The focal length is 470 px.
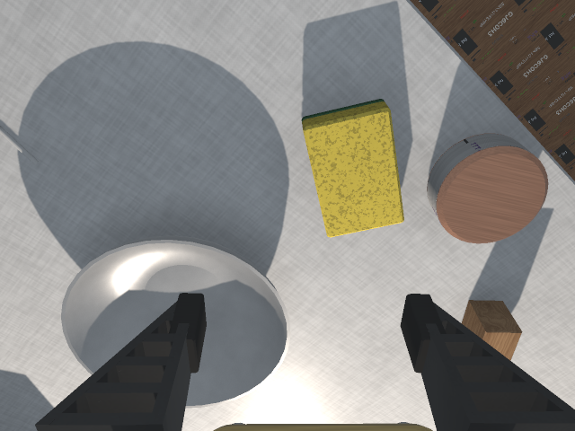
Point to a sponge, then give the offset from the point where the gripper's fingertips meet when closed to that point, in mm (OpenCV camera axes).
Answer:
(355, 167), offset (45, -67, 202)

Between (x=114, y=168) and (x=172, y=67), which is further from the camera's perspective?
(x=114, y=168)

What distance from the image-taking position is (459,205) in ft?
1.182

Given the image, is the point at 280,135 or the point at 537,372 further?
the point at 537,372

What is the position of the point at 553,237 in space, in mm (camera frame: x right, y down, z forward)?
(238, 20, 420)

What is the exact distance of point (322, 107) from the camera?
1.165 ft

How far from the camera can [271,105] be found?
0.353 m

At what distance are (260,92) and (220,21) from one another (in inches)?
2.18

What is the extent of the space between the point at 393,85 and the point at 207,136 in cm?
14.6

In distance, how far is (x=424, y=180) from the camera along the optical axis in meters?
0.388

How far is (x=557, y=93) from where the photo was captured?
4.276 ft

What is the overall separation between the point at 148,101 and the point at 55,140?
0.082 meters

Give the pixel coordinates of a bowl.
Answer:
[154, 285]

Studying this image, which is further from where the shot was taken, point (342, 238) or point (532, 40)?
point (532, 40)

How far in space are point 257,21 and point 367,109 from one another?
0.098m

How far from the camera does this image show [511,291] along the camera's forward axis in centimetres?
45.0

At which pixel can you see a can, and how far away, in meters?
[486, 188], 0.353 meters

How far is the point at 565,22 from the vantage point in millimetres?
1210

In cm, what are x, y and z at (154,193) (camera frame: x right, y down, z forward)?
(-11.0, -1.8, 38.8)

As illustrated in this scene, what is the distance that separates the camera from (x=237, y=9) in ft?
1.048
